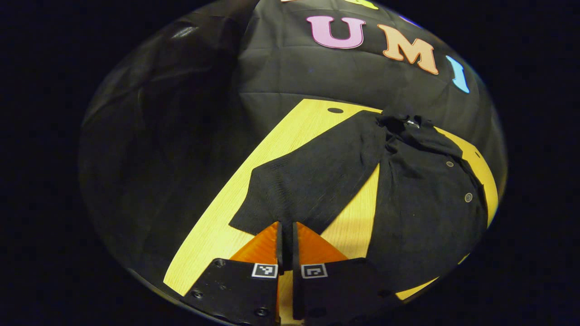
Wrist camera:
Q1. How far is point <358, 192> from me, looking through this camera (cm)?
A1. 17.1 centimeters, roughly.

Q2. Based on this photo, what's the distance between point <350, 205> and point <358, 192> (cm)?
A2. approx 2.8 centimeters

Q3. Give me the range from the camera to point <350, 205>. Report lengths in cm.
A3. The depth is 15.5 centimeters.

